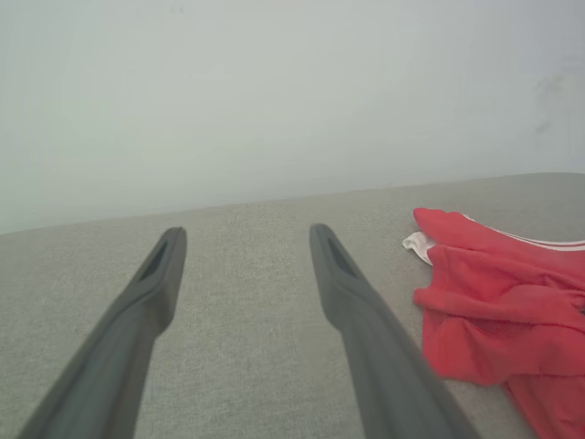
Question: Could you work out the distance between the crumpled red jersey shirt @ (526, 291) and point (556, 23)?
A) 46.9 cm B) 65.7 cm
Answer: B)

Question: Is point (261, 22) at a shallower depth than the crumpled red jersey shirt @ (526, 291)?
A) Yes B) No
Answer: B)

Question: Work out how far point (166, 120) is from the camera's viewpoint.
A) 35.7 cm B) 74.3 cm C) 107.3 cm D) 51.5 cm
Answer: D)

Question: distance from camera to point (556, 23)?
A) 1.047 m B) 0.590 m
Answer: B)

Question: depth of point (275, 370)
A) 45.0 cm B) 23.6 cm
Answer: B)

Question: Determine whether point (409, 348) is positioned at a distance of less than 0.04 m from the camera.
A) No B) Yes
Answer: A)

